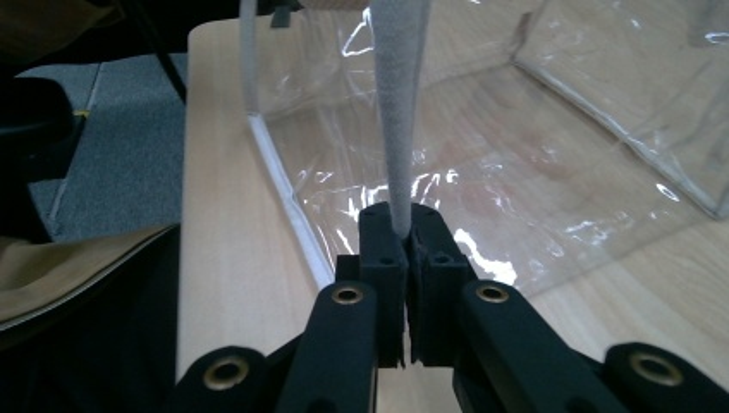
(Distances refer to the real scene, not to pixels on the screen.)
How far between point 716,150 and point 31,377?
0.477 m

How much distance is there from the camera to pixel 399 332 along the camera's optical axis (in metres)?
0.077

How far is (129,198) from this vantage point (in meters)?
1.071

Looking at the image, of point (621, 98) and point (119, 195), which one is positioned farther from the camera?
point (119, 195)

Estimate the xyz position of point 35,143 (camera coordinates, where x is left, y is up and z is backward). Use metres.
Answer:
(0.255, 0.049, -0.288)

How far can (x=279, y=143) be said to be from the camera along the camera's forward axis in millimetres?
274

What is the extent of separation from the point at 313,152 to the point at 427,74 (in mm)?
141

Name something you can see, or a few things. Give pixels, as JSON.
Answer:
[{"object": "strip", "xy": [396, 112]}]

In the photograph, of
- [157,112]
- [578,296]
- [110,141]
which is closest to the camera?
[578,296]

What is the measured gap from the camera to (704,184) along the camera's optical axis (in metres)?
0.247

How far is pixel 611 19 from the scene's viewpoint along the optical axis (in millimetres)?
388

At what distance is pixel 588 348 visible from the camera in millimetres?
182

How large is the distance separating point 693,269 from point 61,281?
15.64 inches

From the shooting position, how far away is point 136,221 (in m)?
1.023

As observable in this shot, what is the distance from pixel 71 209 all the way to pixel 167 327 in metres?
1.066

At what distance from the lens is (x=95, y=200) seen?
1069mm

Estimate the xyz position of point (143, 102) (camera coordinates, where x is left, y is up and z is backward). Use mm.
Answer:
(800, 378, -1349)
